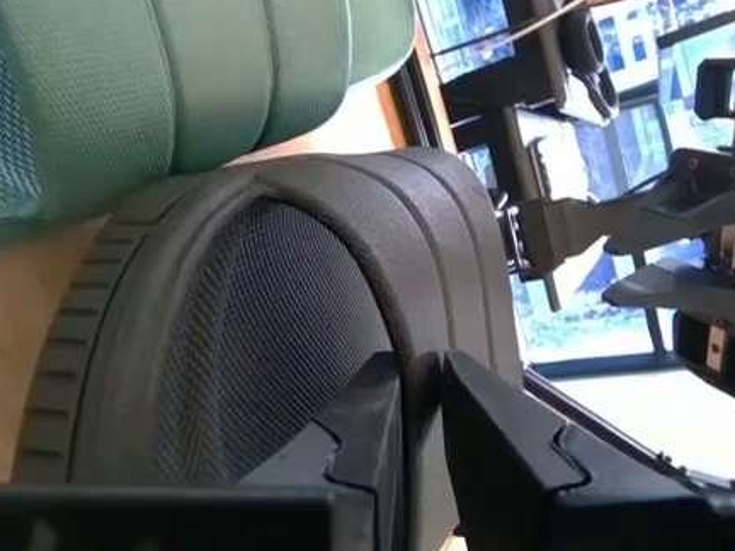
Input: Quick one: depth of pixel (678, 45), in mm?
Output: 751 millimeters.
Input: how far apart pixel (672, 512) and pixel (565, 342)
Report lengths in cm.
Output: 366.1 centimeters.
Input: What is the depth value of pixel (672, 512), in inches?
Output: 1.4 inches.
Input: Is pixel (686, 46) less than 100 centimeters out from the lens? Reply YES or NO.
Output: YES.
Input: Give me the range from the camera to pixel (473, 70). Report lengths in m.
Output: 0.944 meters.
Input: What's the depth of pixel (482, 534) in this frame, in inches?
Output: 2.7 inches.
